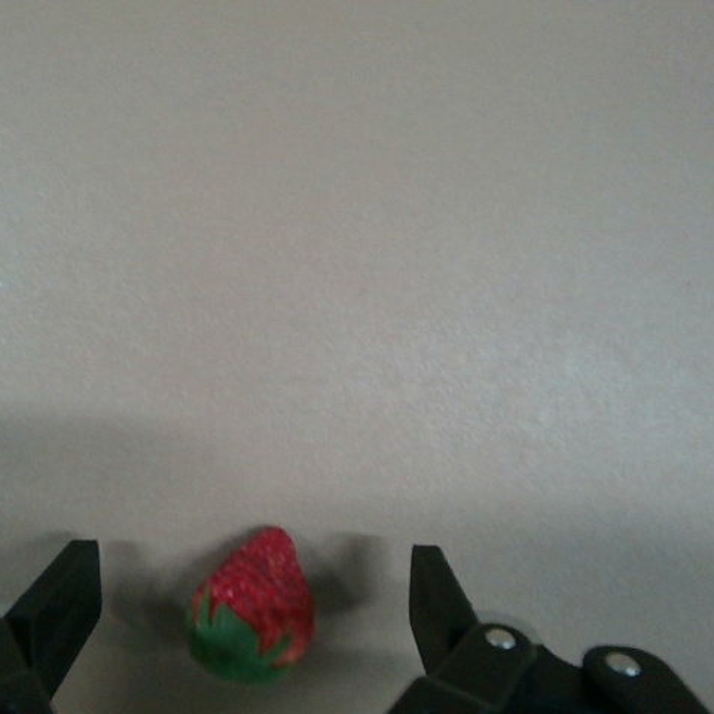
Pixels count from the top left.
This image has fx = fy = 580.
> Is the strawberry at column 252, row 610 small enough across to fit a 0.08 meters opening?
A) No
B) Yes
B
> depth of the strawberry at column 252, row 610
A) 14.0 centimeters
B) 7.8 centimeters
A
